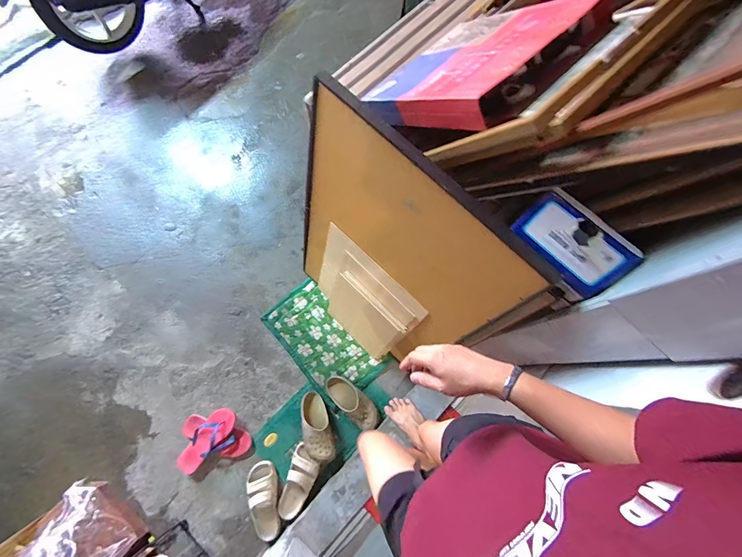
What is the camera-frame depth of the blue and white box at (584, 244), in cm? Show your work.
Opposite edges: (536, 201), (617, 281)
Actual span across the view ≈ 19.4 cm
Span in pixels = √((617 - 536)² + (281 - 201)²) = 114 px
Focal length ≈ 350 px
Depth = focal length × actual span / span in pixels = 350 × 19.4 / 114 = 59.6 cm
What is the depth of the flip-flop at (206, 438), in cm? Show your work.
Opposite edges: (232, 410), (177, 466)
Actual span across the view ≈ 29.9 cm
Span in pixels = √((232 - 177)² + (466 - 410)²) = 78 px
Depth = focal length × actual span / span in pixels = 350 × 29.9 / 78 = 134.2 cm
